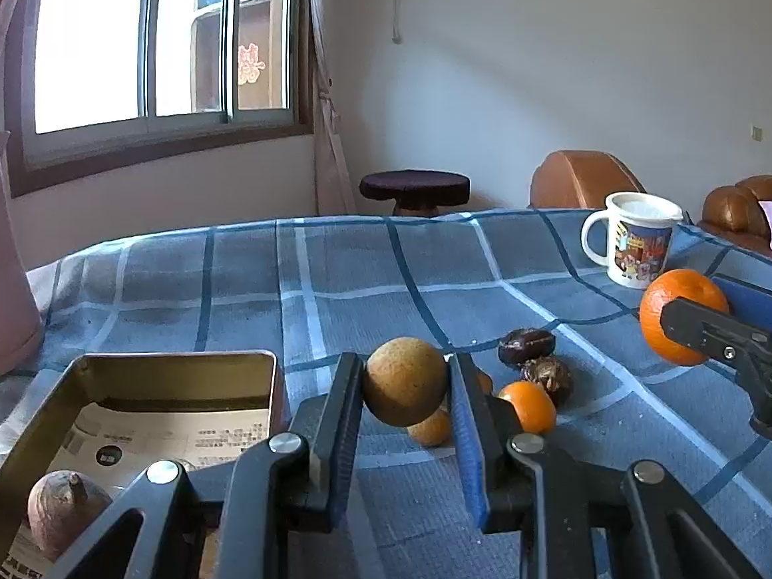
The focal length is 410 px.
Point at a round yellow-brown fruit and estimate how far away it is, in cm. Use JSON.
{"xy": [405, 381], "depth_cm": 10.7}
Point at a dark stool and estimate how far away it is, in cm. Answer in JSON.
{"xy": [416, 192], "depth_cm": 216.3}
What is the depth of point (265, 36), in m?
2.00
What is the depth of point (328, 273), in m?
0.42
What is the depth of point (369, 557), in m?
0.15
